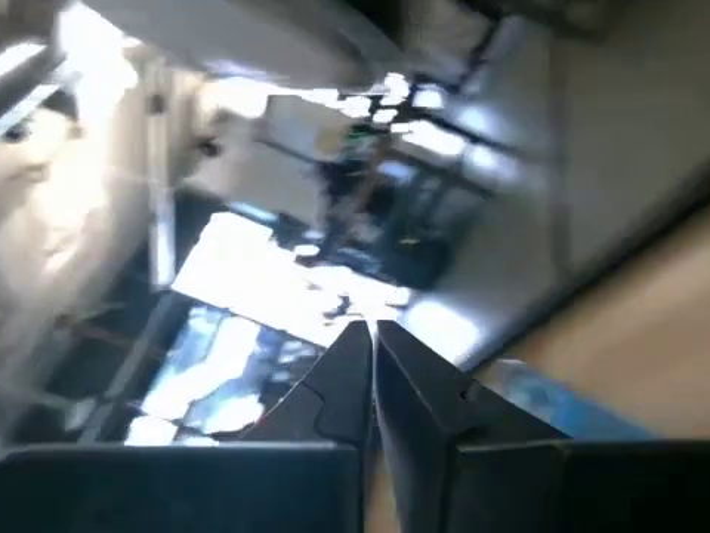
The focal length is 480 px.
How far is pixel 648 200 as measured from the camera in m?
1.810

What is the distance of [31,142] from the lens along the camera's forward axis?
9.397ft

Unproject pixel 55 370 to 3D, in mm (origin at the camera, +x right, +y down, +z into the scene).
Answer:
(-2447, 851, 3818)

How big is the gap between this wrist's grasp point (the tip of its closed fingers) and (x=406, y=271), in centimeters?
392.8

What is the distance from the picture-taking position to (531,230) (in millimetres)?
2671

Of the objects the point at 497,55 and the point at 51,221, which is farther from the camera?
the point at 497,55

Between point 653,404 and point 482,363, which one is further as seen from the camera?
point 482,363

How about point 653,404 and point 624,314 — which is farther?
point 624,314

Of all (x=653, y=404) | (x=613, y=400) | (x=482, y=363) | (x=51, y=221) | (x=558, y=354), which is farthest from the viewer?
(x=51, y=221)

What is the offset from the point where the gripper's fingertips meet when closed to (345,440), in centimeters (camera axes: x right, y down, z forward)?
(-0.7, 0.3, -5.2)

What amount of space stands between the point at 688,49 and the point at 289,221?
10.810 ft

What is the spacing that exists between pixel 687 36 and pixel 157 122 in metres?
3.427

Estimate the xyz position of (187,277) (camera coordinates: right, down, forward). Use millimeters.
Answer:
(-1541, 101, 4364)

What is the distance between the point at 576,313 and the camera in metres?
0.424

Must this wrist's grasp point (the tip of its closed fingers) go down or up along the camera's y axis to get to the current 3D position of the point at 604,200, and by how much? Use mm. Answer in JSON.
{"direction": "up", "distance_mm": 300}

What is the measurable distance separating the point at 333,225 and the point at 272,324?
110.7cm

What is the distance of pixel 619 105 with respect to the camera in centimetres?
227.4

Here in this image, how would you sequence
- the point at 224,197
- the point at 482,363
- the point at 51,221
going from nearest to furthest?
the point at 482,363 < the point at 51,221 < the point at 224,197

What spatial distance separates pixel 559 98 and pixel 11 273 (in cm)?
367.5

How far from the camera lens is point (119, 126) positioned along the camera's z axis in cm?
345.4

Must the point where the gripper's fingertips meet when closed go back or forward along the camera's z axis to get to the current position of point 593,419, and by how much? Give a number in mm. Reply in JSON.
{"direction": "forward", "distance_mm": 216}

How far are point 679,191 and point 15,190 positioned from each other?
3.479 metres

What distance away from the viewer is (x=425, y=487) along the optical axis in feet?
0.232

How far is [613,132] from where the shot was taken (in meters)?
2.240

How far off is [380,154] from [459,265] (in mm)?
1026

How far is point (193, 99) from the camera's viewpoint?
4.116m

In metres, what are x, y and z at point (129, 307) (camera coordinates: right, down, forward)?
(-1.978, 0.356, 4.140)
